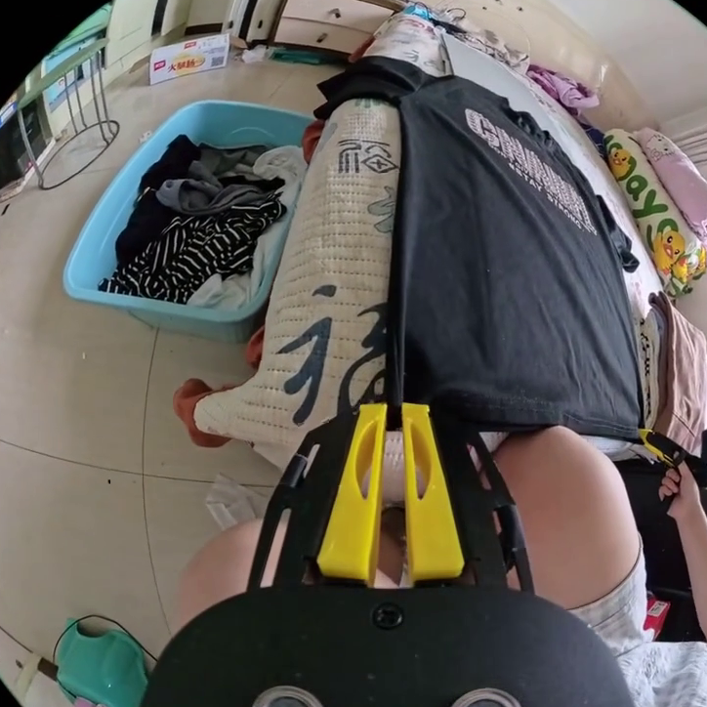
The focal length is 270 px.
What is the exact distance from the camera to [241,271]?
0.49 m

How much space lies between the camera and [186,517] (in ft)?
1.60

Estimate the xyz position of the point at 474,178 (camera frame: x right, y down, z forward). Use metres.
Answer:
(0.129, -0.210, 0.267)

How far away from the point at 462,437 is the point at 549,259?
0.31 m

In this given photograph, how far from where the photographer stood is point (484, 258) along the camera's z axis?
229mm

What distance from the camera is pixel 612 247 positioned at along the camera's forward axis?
1.337 ft

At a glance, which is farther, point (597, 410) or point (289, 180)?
point (289, 180)

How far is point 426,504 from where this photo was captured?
68 millimetres

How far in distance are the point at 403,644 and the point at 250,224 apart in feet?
1.87

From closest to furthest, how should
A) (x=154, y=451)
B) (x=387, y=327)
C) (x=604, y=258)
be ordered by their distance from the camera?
1. (x=387, y=327)
2. (x=604, y=258)
3. (x=154, y=451)

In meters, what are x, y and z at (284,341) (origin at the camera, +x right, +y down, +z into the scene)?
(-0.049, -0.009, 0.194)

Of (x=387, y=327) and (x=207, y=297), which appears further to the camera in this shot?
(x=207, y=297)

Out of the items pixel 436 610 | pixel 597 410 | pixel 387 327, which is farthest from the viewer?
pixel 597 410

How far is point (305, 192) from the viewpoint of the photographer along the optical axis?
0.27m

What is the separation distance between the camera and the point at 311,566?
0.181 ft

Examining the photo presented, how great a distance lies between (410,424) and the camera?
0.343 ft

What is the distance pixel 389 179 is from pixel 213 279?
35.5 cm

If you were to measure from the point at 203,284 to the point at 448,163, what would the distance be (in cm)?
42.6

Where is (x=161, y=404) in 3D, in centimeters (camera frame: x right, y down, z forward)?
(-44.0, 9.6, 53.8)

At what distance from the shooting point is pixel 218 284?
456 millimetres

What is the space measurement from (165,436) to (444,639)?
0.68 meters

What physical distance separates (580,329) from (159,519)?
2.811ft

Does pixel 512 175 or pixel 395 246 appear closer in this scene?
pixel 395 246
